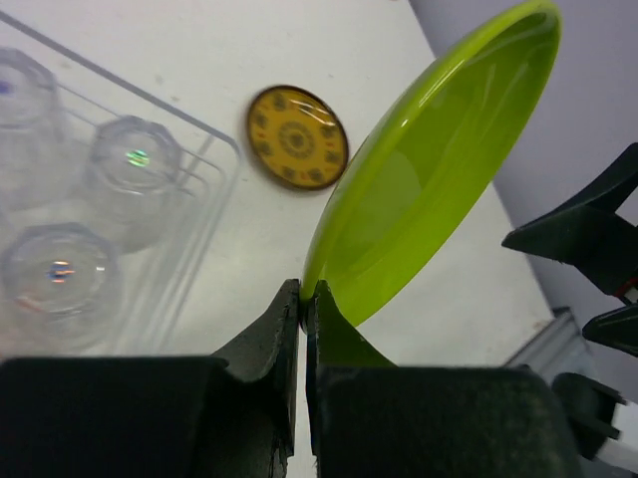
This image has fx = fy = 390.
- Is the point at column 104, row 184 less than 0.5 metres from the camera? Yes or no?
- Yes
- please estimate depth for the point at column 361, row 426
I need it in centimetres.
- 3.1 centimetres
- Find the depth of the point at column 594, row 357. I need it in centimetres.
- 73.3 centimetres
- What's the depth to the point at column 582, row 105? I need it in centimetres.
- 63.0 centimetres
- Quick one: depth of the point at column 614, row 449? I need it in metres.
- 0.426 metres
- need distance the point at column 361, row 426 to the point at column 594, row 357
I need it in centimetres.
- 89.3 centimetres
